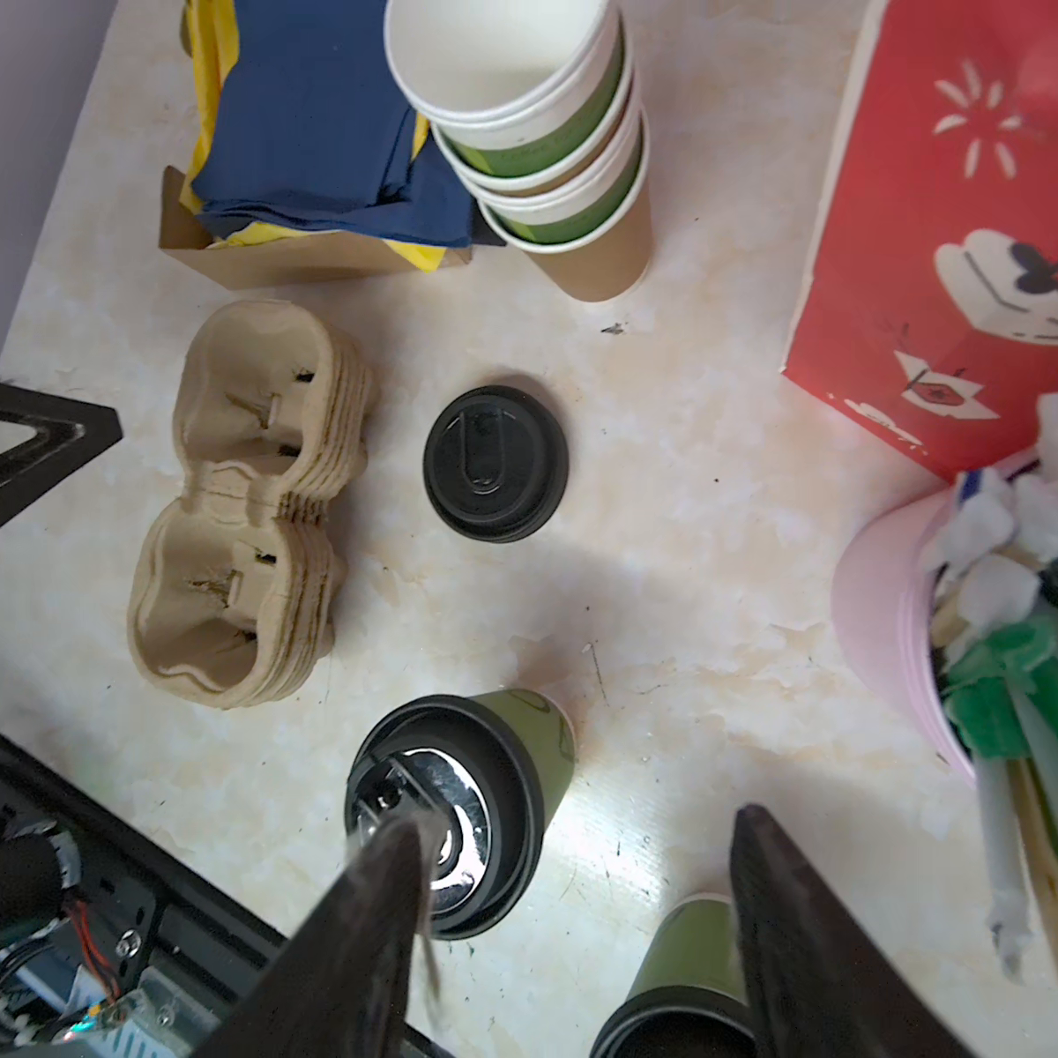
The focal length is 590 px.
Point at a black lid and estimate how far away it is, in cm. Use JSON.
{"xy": [494, 465], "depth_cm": 34.7}
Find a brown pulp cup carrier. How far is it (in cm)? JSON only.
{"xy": [241, 570], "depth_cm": 37.6}
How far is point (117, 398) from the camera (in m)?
0.47
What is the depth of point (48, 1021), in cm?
41.7
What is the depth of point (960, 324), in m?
0.15
